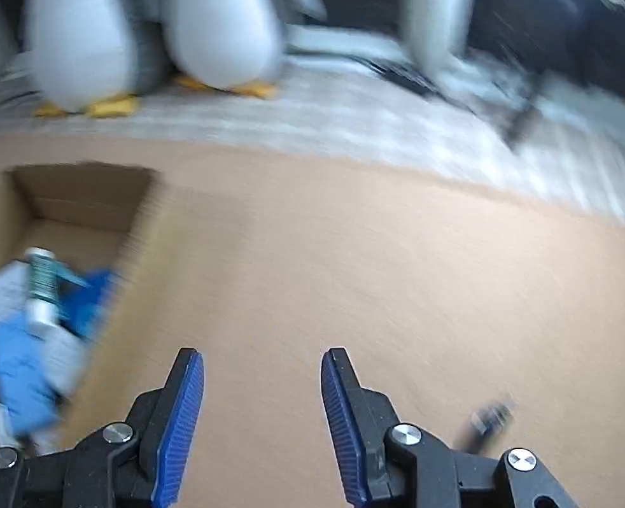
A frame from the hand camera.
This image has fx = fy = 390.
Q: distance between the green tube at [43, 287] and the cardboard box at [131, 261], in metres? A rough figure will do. 0.09 m
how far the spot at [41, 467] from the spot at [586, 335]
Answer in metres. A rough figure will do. 0.31 m
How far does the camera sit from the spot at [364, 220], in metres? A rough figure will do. 0.28 m
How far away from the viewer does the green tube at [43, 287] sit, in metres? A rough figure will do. 0.21 m
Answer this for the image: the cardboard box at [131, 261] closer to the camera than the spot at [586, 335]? yep
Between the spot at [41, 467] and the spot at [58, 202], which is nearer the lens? the spot at [41, 467]
